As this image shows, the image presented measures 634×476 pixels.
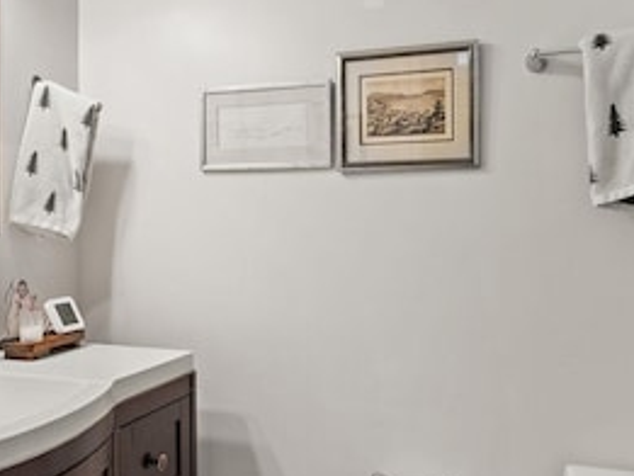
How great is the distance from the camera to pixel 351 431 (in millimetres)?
1809

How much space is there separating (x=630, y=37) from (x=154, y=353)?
1283 millimetres

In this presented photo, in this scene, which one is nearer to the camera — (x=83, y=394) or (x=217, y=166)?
(x=83, y=394)

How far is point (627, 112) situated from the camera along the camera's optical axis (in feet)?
5.01

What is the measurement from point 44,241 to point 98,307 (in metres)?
0.27

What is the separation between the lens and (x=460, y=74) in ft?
5.60

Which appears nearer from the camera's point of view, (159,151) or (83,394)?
(83,394)

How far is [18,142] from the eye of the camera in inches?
70.3

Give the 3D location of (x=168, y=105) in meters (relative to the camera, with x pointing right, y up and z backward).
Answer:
(-0.43, 0.38, -1.95)

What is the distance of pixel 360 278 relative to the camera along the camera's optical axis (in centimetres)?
179

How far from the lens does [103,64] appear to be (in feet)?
6.63

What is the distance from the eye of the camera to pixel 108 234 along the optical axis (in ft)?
6.62

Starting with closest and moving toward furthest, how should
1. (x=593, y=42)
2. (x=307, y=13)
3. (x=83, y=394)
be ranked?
(x=83, y=394)
(x=593, y=42)
(x=307, y=13)

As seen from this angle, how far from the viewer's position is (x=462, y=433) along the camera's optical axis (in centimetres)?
173

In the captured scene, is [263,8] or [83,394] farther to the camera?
[263,8]

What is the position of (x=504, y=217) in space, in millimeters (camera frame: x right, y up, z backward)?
(430, 49, -1691)

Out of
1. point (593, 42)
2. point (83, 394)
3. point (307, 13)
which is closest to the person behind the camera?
point (83, 394)

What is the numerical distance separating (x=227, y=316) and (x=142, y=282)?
285mm

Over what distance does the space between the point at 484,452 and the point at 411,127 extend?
80 cm

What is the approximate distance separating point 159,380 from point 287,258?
1.58ft

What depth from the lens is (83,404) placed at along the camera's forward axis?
122 centimetres

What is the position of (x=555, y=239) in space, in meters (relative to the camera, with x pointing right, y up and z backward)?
(0.53, 0.00, -1.66)

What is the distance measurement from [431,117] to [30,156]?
3.35ft
